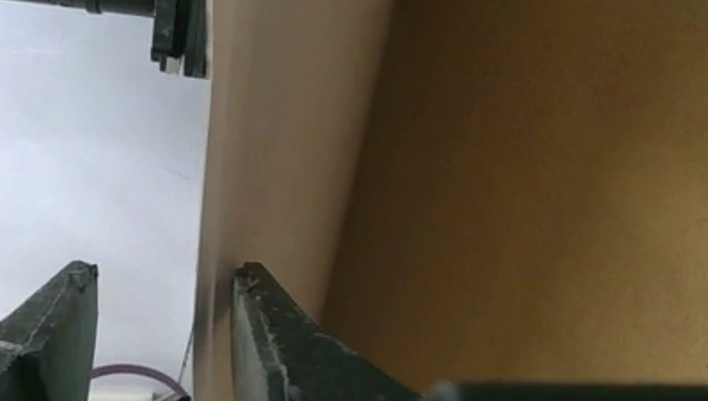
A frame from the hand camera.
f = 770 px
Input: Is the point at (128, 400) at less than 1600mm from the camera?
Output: yes
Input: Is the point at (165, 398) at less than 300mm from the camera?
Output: no
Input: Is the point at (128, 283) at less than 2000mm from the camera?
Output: yes
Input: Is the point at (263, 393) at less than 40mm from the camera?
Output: no
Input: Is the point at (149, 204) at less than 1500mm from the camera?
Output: yes
